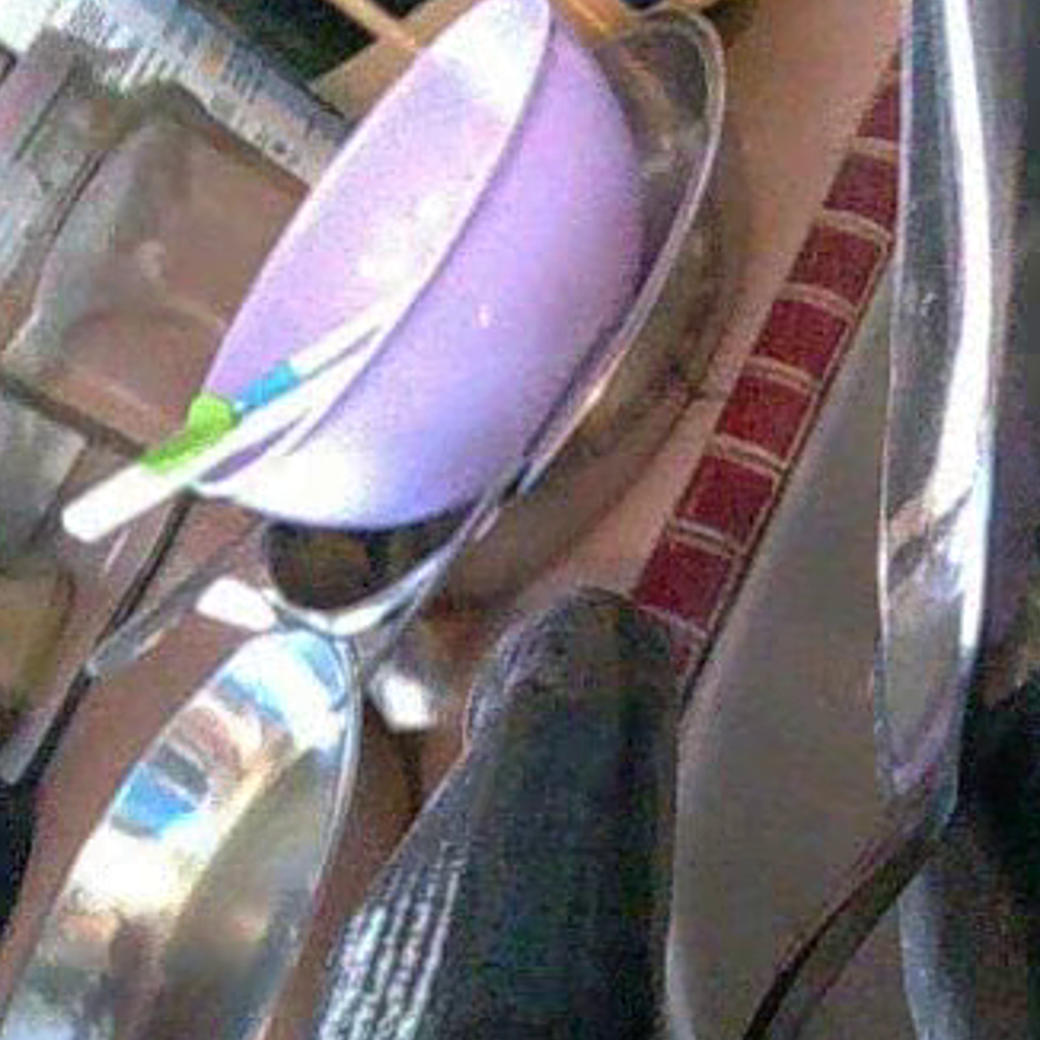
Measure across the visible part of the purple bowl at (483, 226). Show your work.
Actual span: about 12.2 cm
Edges: (280, 518), (596, 66)
Apparent span = sqrt((596 - 280)^2 + (518 - 66)^2) = 552 px
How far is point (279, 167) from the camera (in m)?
0.45
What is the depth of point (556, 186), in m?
0.27
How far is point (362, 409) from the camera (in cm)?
25.8
